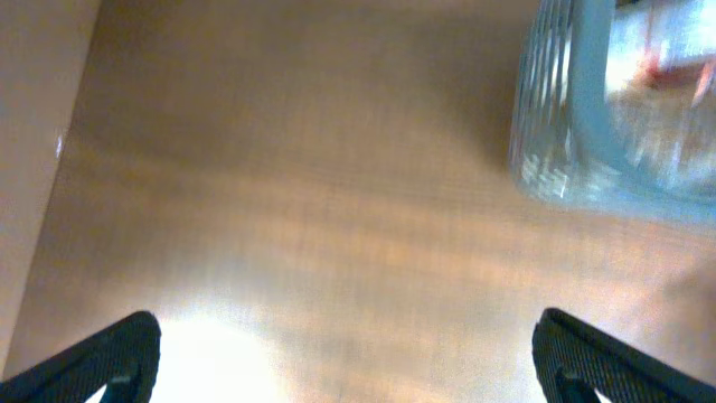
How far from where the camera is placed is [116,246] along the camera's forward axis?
19.62 inches

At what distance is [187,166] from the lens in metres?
0.504

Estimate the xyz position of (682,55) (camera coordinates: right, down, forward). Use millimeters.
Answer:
(272, -123, 302)

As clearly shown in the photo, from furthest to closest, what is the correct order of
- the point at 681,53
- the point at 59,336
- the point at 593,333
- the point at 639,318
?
the point at 59,336 > the point at 639,318 > the point at 681,53 > the point at 593,333

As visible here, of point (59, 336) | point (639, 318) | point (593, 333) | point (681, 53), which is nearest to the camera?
point (593, 333)

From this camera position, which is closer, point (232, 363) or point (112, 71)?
point (232, 363)

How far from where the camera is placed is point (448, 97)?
0.484m

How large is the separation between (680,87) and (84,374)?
429 millimetres

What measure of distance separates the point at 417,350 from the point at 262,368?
200mm

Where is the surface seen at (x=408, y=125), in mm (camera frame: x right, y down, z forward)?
(66, -102, 484)

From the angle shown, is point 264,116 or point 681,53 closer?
point 681,53

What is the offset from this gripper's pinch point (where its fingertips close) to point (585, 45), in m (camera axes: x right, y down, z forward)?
(0.123, -0.119, 0.099)

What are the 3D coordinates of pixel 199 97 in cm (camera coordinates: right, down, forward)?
(-22.7, -14.8, 51.4)

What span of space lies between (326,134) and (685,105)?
1.223ft

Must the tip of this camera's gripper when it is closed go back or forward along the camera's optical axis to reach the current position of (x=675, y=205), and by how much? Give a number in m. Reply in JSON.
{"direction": "forward", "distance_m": 0.094}

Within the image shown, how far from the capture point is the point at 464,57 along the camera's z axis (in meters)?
0.489

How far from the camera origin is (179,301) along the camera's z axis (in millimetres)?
483

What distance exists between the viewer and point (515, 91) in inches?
18.86

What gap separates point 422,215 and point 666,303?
0.310 m

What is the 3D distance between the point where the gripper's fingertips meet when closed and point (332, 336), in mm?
393

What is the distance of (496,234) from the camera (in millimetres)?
460

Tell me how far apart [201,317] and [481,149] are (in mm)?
429

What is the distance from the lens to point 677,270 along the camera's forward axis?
17.21 inches

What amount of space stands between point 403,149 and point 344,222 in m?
0.124

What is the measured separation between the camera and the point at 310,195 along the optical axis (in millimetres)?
485

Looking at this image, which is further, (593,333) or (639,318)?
(639,318)

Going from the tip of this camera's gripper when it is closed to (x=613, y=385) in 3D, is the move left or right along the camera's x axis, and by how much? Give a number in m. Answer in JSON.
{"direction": "right", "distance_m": 0.050}
